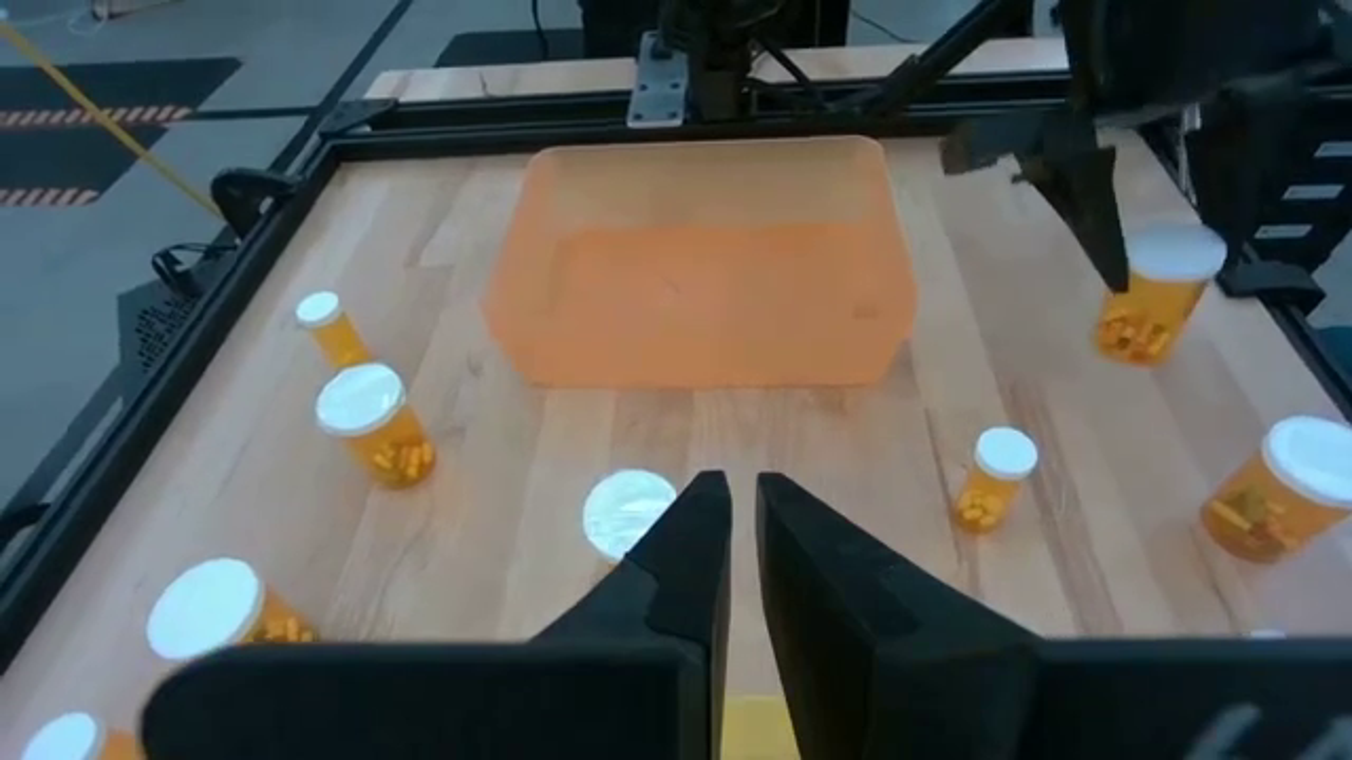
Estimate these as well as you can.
<question>Tell me the width of the small bottle seen at (x=364, y=412) in the real world. No need to be exact.</question>
<answer>Close to 40 millimetres.</answer>
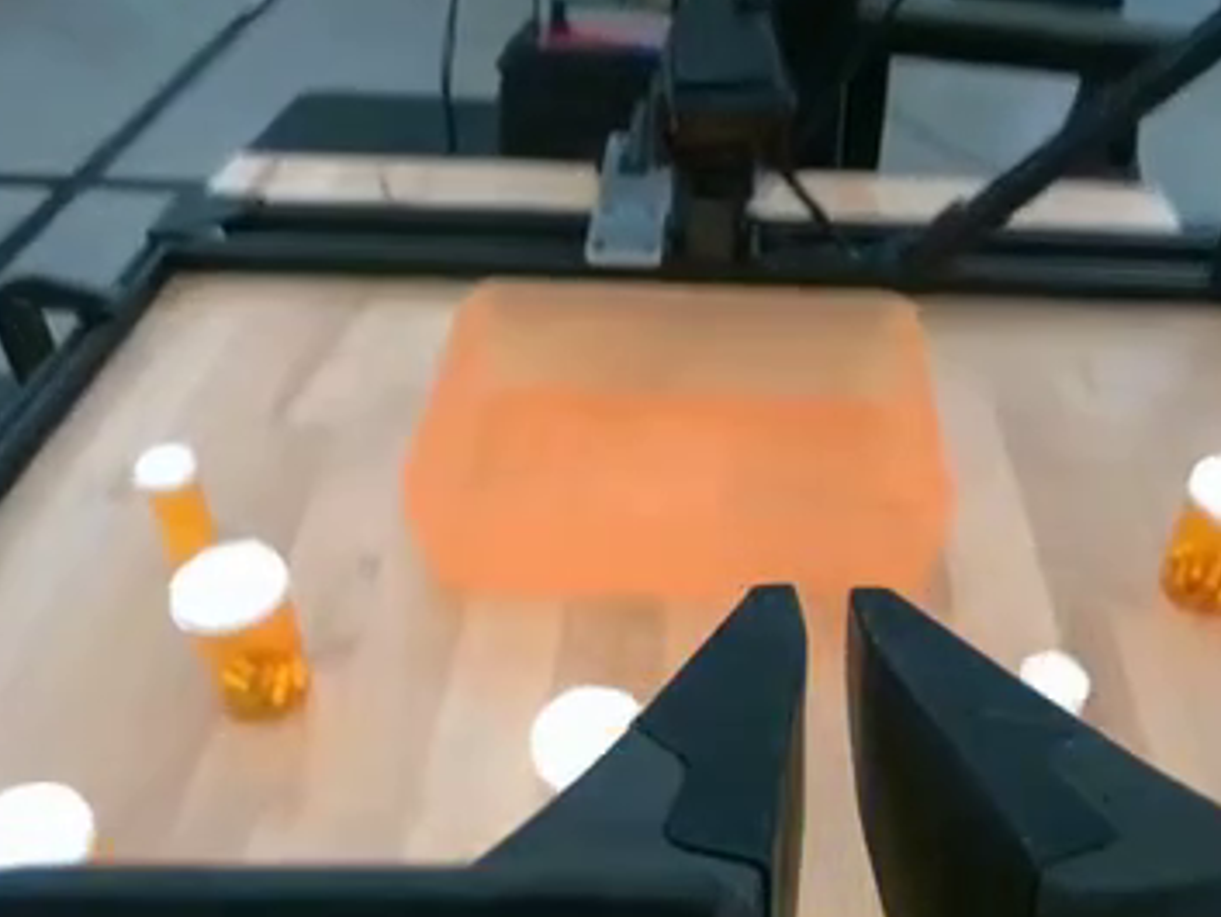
<question>Tell me the width of the round cap seen at (x=236, y=579) in the real world. No need to be exact.</question>
<answer>Close to 46 millimetres.</answer>
